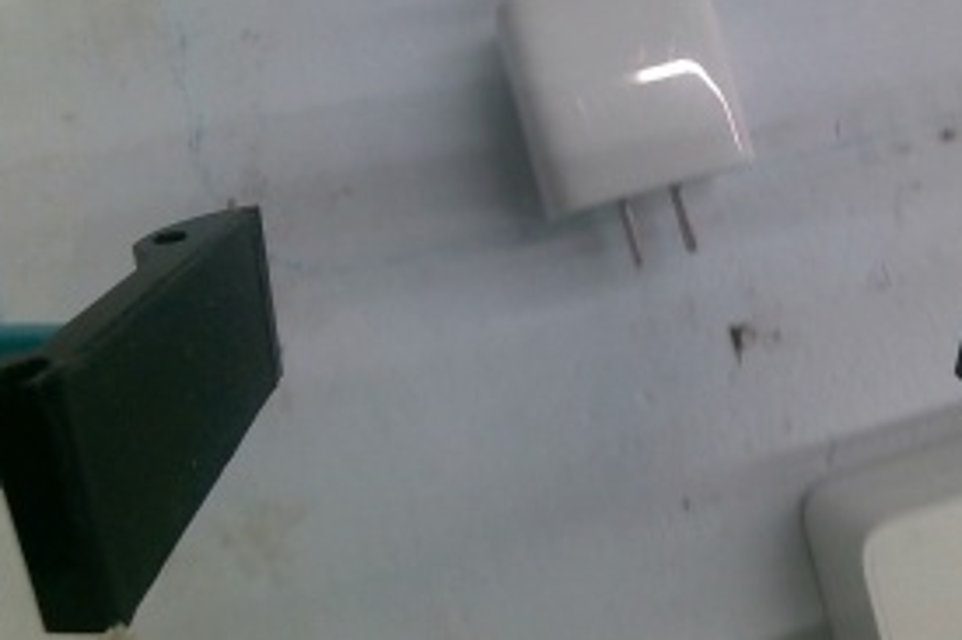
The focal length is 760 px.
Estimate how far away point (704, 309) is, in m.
0.189
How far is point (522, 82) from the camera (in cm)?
16.5
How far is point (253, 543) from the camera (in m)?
0.177
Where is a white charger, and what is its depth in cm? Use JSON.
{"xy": [606, 33], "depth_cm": 16.5}
